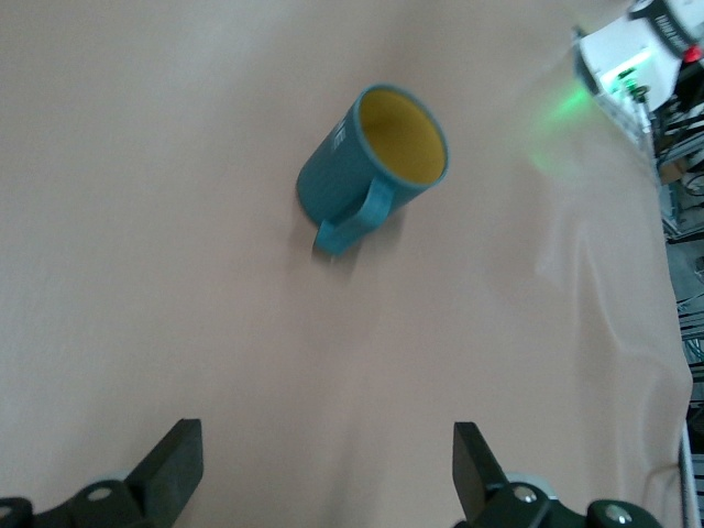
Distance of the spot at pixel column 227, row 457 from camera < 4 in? nope
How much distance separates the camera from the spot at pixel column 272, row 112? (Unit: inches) about 14.1 in
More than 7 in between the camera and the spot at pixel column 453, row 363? yep
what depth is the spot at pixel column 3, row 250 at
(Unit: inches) about 8.9 in
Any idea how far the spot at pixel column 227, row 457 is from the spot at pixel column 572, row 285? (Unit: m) about 0.442 m
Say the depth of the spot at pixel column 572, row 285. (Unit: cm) about 51.6 cm
